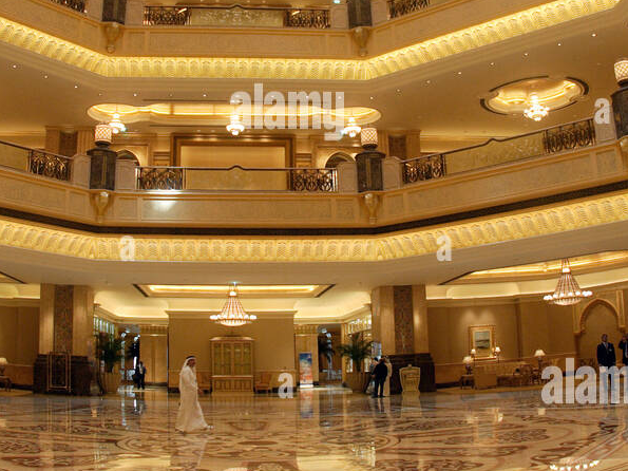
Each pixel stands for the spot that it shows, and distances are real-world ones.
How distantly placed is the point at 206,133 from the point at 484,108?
6.80 m

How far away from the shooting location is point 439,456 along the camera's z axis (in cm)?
672

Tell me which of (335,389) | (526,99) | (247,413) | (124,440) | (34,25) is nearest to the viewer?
(124,440)

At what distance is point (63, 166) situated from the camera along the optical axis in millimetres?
15875

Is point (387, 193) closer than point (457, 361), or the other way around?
point (387, 193)

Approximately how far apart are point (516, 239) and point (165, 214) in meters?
6.77

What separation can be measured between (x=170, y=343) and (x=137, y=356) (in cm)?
249

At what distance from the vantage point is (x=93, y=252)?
15601 millimetres

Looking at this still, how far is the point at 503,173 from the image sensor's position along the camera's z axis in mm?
15288

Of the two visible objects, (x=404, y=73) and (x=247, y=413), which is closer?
(x=247, y=413)

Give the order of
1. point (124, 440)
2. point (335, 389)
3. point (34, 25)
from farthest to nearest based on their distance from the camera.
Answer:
point (335, 389), point (34, 25), point (124, 440)

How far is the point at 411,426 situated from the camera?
9757 mm

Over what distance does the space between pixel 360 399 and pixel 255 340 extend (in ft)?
18.1

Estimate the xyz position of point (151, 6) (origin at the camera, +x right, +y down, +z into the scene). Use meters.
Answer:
(-3.62, -5.08, 17.51)

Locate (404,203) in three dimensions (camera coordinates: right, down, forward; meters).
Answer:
(1.83, -0.67, 16.50)

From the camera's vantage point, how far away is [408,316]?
703 inches

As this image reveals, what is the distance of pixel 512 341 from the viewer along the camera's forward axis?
2201 centimetres

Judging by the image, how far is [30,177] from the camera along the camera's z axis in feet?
48.8

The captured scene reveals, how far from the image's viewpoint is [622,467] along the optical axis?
5.53 m

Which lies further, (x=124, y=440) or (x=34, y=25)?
(x=34, y=25)

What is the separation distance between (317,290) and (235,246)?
4089mm

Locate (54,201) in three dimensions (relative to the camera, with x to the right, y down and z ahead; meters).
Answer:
(-4.95, -0.66, 15.25)

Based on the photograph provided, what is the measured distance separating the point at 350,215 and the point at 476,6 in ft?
16.6
